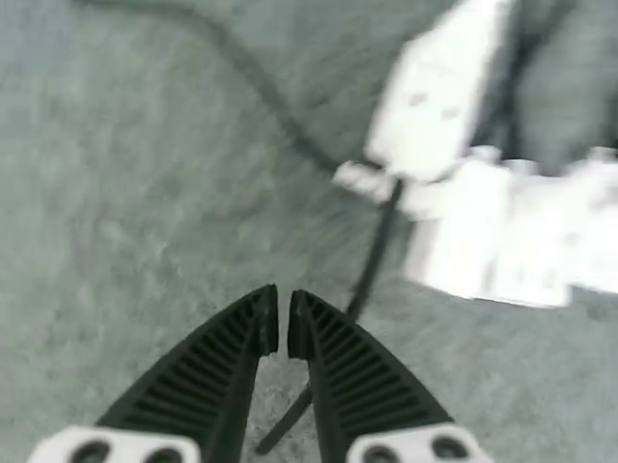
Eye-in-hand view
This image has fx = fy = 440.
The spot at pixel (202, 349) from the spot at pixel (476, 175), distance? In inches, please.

Around 3.9 in

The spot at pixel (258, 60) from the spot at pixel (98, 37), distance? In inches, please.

Around 2.4 in

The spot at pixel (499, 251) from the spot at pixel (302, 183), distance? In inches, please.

Around 2.9 in

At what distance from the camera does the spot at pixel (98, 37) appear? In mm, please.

Around 168 mm

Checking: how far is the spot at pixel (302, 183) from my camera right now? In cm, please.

Around 17.2 cm

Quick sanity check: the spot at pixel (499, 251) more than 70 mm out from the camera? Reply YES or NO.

YES

